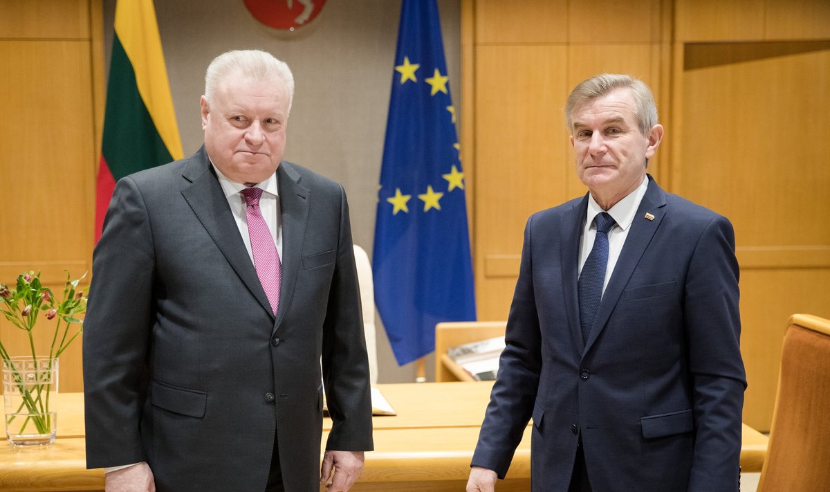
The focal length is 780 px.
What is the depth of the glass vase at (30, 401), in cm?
224.2
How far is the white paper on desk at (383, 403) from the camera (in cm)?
263.1
